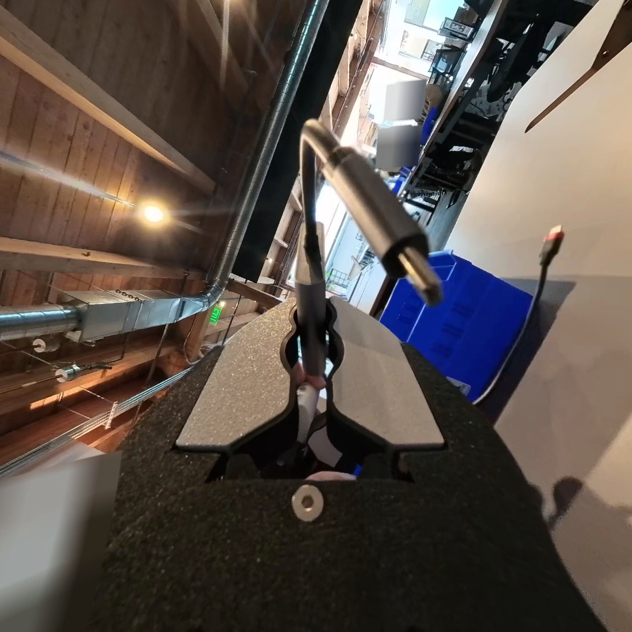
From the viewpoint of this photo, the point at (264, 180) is 4.19m away.
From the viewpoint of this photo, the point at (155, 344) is 4.12m away.
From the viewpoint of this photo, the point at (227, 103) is 3.54m away.
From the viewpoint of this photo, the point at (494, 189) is 0.50m away.
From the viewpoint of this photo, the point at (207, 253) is 4.18m away.
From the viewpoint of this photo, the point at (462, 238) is 0.55m away.
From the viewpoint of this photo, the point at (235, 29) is 2.96m away.
